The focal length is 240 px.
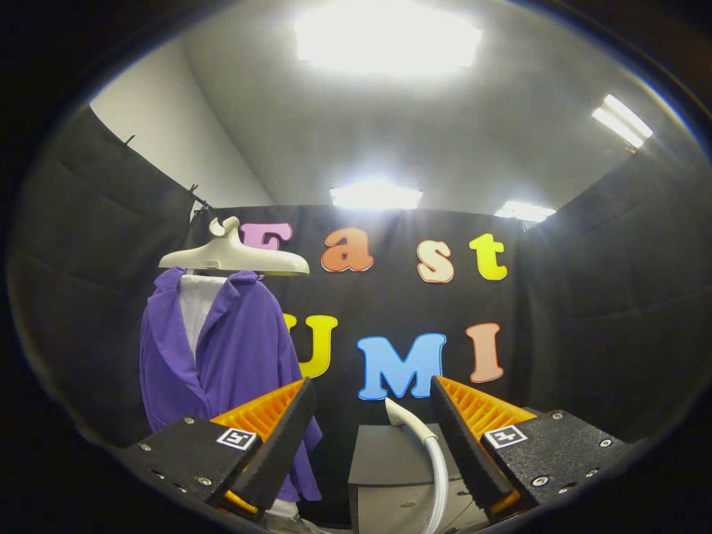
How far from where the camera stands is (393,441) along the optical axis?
0.435 m

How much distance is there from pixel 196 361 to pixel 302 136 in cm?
233.4

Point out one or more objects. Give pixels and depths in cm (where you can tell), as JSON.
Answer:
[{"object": "pale hanger", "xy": [233, 256]}, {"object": "purple shirt", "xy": [224, 363], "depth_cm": 33.7}]

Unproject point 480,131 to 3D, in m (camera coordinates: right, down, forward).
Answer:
(1.078, -1.412, 1.636)

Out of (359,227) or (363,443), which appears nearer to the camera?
(363,443)

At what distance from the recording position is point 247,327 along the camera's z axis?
0.374 metres

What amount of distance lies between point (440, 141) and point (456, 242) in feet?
4.918

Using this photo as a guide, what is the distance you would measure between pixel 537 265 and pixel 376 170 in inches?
80.47

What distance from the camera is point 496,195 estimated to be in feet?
8.143

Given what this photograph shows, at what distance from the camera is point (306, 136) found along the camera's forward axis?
6.545 feet

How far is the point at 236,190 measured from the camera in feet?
7.137

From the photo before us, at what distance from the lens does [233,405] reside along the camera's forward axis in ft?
1.026

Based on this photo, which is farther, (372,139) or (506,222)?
(372,139)

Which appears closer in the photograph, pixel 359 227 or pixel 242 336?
pixel 242 336

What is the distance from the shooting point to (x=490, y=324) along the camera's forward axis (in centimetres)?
87.5

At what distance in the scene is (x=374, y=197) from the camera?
2413 mm

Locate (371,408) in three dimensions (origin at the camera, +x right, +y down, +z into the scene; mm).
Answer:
(51, 623, 788)

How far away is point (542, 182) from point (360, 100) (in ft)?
7.210
